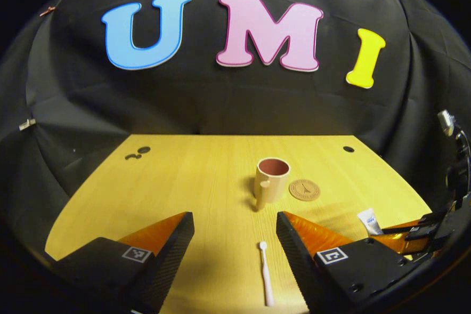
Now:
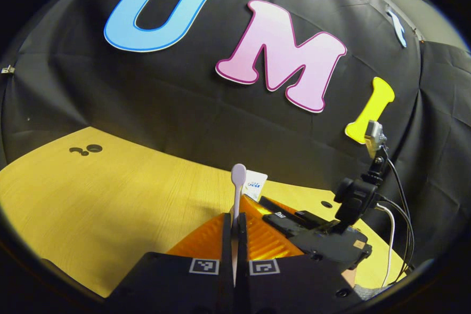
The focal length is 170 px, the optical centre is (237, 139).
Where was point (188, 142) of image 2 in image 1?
[217, 121]
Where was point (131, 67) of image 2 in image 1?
[148, 79]
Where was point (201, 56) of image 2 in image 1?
[200, 54]
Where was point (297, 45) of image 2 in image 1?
[276, 21]
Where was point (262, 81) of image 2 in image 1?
[258, 59]
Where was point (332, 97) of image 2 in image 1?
[323, 55]
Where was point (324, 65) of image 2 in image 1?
[306, 31]
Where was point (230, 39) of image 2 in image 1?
[219, 34]
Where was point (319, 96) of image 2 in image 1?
[311, 57]
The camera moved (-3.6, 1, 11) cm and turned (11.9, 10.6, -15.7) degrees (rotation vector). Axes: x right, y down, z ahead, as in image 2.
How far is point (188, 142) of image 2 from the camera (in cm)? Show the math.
Match in image 1: (217, 121)
Lens distortion: small
Corrected for the turn = (217, 121) rotated by (-11.9, -10.6, 15.7) degrees = (185, 147)
Parallax in y = 147 − 142 = 5 px, too small to triangulate
Depth by eye ≈ 50.9 cm
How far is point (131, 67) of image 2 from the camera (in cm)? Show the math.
Match in image 1: (148, 79)
Lens distortion: too large to triangulate
Depth by eye ≈ 37.1 cm
